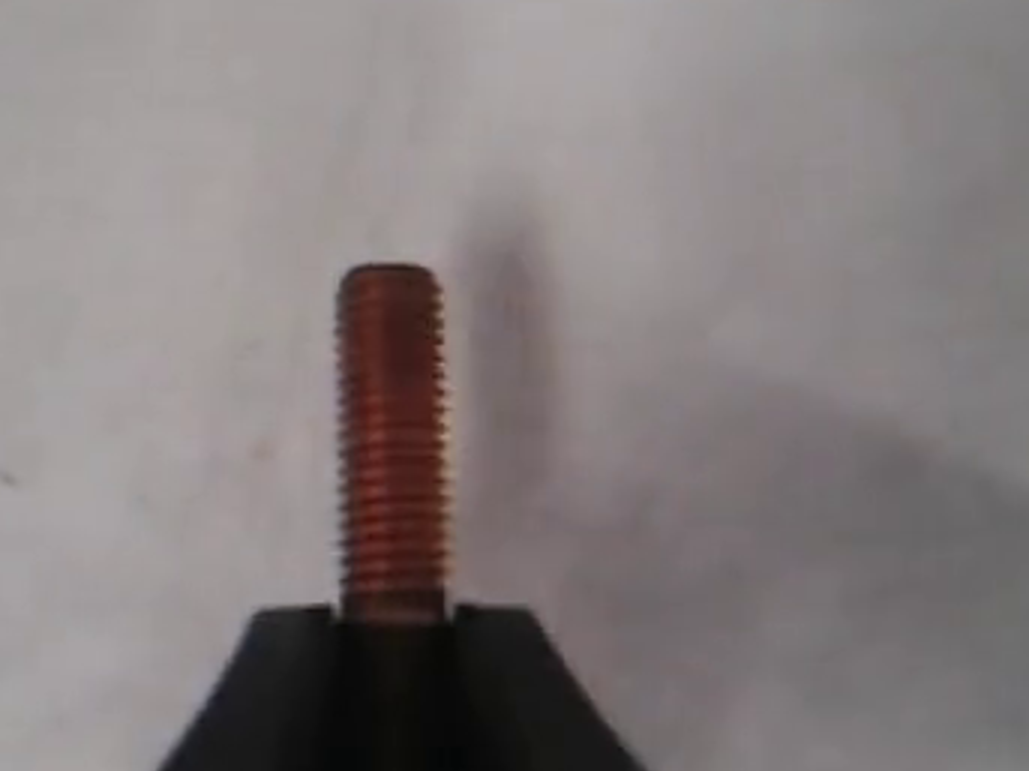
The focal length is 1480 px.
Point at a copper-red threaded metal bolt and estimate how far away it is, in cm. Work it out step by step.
Position in the image: (391, 436)
Endpoints: (391, 264), (396, 615)
Span in pixels = √((396 − 391)² + (615 − 264)²) = 351 px
Real span ≈ 2.9 cm
Depth = focal length × real span ÷ span in pixels = 1480 × 2.9 ÷ 351 = 12.2 cm
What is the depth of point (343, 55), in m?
0.17
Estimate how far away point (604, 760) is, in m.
0.09
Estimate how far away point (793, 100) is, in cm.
15.3
